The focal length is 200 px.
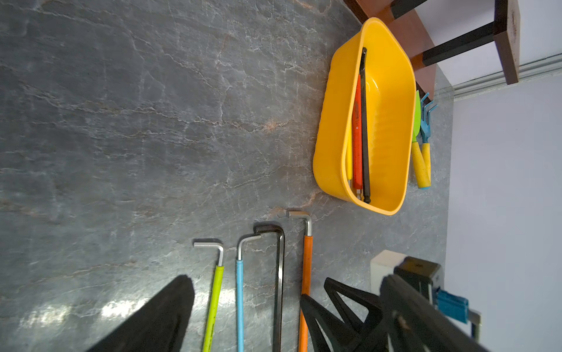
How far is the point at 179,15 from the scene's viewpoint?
188mm

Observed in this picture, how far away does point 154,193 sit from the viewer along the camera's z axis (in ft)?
0.574

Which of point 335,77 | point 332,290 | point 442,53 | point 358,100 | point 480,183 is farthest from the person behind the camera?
point 480,183

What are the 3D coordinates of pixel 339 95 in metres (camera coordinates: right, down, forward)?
(0.073, -0.095, 0.256)

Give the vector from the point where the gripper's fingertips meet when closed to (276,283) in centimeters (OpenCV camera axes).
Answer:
(-0.8, 7.7, 15.0)

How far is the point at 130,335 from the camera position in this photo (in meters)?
0.063

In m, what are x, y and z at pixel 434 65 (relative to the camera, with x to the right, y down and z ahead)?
(0.406, -0.269, 0.528)

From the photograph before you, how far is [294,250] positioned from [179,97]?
0.701 ft

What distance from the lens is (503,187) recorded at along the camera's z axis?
560mm

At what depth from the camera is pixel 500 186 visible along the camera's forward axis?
56.6 centimetres

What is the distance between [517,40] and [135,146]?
0.642 metres

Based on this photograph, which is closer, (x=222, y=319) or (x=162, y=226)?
(x=162, y=226)

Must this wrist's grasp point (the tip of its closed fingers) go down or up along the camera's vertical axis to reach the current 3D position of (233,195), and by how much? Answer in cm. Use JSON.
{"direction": "up", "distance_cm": 2.8}

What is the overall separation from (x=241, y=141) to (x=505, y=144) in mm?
784

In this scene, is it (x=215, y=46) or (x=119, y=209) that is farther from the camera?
(x=215, y=46)

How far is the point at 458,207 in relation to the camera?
0.617m

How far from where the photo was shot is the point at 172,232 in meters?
0.183

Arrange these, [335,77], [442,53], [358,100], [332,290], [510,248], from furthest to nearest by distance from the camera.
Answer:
1. [510,248]
2. [442,53]
3. [358,100]
4. [335,77]
5. [332,290]

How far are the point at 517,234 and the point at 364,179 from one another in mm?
552

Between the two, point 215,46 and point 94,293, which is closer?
point 94,293

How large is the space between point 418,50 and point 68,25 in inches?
23.54

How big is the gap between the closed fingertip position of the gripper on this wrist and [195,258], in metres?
0.133

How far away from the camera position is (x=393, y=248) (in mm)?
417

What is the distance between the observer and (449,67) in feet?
2.000

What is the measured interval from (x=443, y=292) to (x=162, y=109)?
0.269 meters

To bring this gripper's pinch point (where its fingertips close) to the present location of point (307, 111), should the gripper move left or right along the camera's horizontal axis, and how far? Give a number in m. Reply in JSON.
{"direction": "right", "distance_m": 0.034}

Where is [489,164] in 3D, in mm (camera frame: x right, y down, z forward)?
(618, -26, 589)
